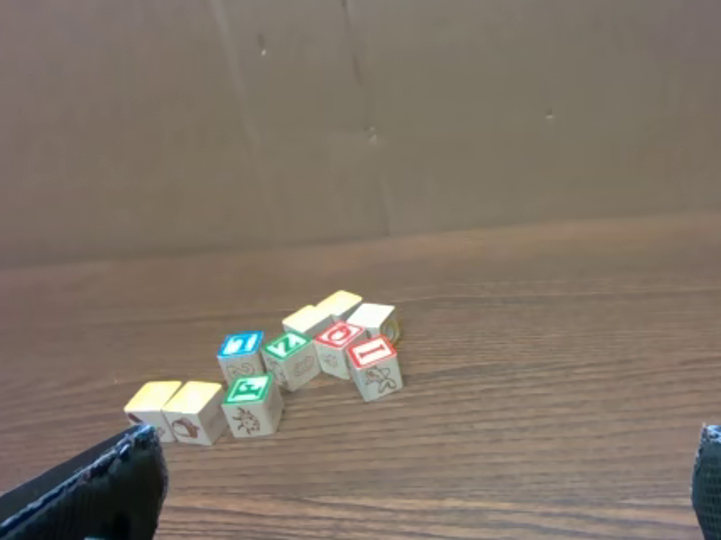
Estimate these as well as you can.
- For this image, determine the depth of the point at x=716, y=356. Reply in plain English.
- The point at x=716, y=356 has a depth from the camera of 13.7 inches.
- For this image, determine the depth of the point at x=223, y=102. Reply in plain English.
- In camera coordinates, the point at x=223, y=102 has a depth of 24.8 inches.
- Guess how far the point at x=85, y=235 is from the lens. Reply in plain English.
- The distance from the camera to the point at x=85, y=235 is 30.8 inches.
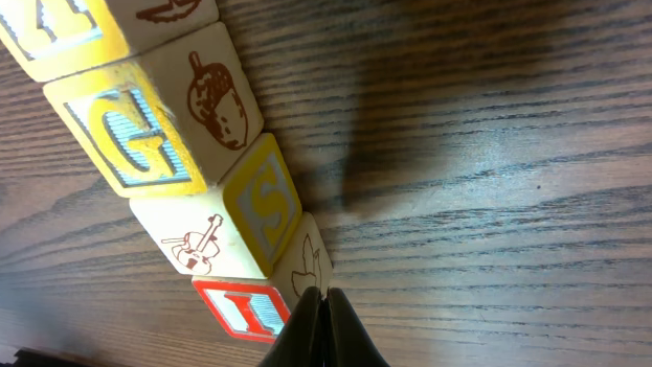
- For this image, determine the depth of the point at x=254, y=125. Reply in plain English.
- The point at x=254, y=125 has a depth from the camera of 3.6 inches.
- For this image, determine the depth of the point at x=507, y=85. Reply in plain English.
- In camera coordinates, the point at x=507, y=85 has a depth of 2.9 inches.
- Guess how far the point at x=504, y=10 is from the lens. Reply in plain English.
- The distance from the camera to the point at x=504, y=10 is 2.6 inches.
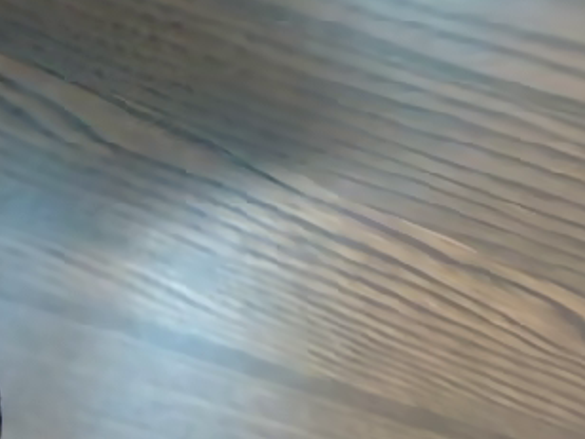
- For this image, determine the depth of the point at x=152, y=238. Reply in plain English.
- The point at x=152, y=238 has a depth from the camera of 8.1 inches.
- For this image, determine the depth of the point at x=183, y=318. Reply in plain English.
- In camera coordinates, the point at x=183, y=318 has a depth of 8.8 inches.
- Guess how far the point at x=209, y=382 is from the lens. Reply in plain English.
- The distance from the camera to the point at x=209, y=382 is 9.4 inches.
